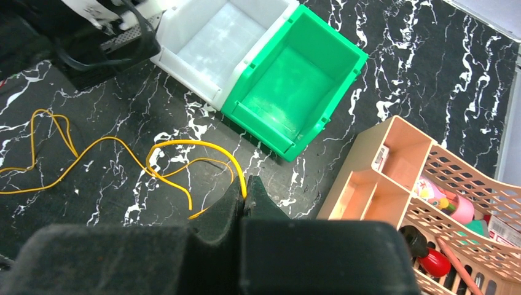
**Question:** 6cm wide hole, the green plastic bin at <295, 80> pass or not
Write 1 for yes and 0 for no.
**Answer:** 0

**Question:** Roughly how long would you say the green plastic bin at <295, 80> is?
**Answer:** Roughly 18.3cm.

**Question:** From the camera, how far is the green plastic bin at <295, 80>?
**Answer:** Roughly 42.8cm.

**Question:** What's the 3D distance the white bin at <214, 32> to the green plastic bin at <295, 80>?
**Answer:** Roughly 14.9cm.

